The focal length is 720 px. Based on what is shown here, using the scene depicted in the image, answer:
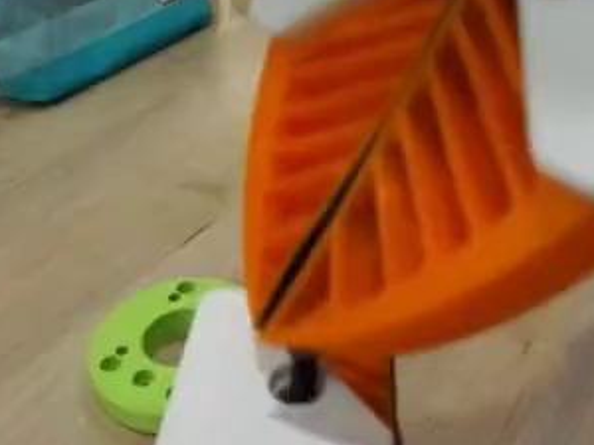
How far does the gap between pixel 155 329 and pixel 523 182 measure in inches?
11.57

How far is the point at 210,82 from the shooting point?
2.046 ft

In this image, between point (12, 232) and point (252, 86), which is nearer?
point (12, 232)

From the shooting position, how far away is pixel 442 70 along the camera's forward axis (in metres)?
0.131

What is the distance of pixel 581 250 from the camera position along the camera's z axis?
110 mm

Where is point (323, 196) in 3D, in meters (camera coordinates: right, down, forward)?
(0.006, -0.005, 0.149)

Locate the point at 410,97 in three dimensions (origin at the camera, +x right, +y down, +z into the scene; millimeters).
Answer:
(21, -23, 133)

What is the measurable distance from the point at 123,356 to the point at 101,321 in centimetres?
2.8

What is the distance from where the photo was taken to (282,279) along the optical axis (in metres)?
0.149

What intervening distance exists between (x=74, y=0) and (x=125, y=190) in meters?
0.204

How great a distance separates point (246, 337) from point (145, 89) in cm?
53.7

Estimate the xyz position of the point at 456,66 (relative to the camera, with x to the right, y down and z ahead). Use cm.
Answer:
(3.0, -2.9, 13.1)

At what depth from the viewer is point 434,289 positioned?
11.8 cm

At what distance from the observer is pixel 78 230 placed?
0.473 m

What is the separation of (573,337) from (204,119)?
330 mm

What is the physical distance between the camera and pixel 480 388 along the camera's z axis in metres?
0.353

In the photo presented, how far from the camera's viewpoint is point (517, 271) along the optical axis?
0.111 metres

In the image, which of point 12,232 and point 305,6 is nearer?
point 305,6

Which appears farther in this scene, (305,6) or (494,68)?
(305,6)

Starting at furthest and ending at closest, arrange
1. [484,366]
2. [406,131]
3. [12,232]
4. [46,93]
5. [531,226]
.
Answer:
[46,93] > [12,232] > [484,366] > [406,131] > [531,226]

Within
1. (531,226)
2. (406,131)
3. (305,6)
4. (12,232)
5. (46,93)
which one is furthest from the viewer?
(46,93)

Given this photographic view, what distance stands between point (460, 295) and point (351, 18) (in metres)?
0.066

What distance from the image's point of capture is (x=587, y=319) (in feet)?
1.261
